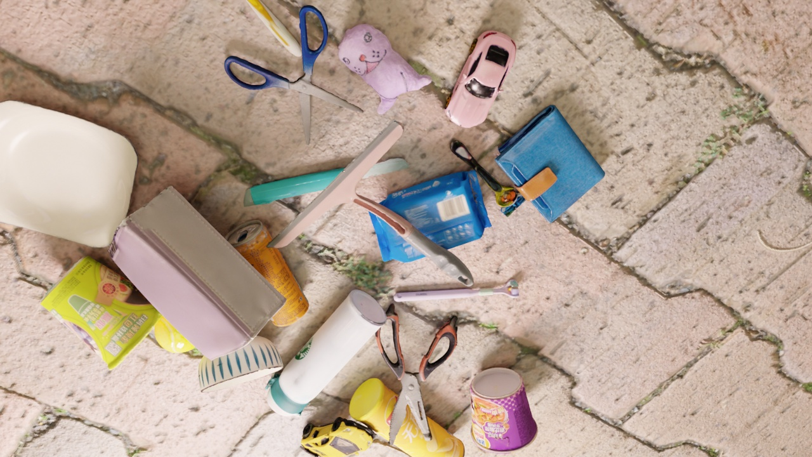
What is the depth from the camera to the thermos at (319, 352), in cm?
86.3
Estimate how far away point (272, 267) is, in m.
0.760
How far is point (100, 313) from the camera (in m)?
0.701
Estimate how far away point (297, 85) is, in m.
0.680
